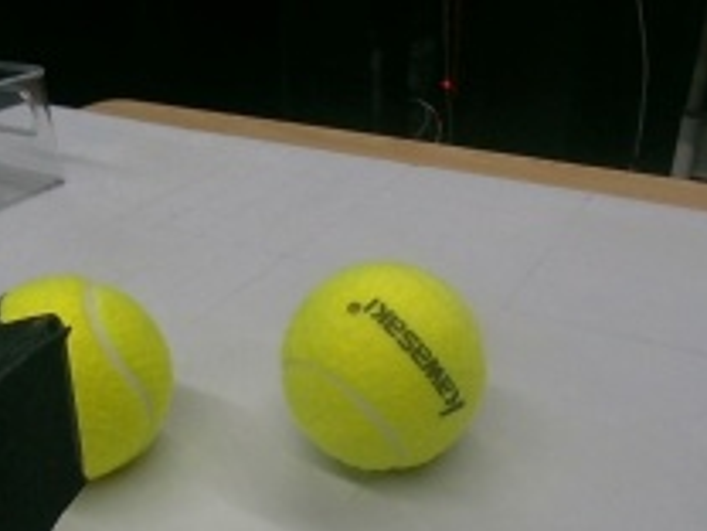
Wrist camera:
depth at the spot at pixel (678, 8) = 58.2 inches.
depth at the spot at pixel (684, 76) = 59.8 inches.
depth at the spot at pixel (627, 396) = 10.6 inches.
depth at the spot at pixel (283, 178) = 19.2 inches.
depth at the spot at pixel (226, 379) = 11.4 inches.
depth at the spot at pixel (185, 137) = 22.7 inches.
